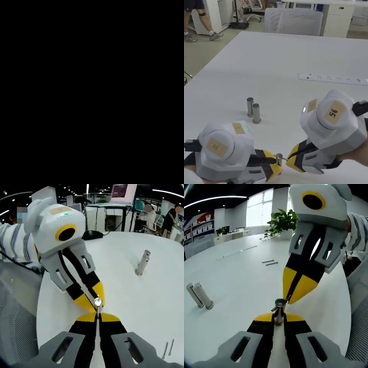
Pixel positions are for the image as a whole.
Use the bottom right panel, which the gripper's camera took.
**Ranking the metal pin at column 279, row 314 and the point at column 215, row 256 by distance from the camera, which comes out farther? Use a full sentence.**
Comparing the point at column 215, row 256 and the metal pin at column 279, row 314, the more distant object is the point at column 215, row 256.

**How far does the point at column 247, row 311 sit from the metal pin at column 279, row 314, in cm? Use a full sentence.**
The distance separating the metal pin at column 279, row 314 and the point at column 247, row 311 is roughly 8.2 centimeters.

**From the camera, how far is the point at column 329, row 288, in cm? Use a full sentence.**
From the viewpoint of this photo, the point at column 329, row 288 is 21.0 centimeters away.

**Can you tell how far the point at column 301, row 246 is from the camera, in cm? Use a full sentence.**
In this image, the depth of the point at column 301, row 246 is roughly 10.6 centimeters.

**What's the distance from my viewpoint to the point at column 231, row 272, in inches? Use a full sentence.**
Looking through the camera, the point at column 231, row 272 is about 10.2 inches away.

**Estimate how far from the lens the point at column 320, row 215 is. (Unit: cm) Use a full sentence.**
The z-distance from the camera to the point at column 320, row 215 is 7.1 centimeters.

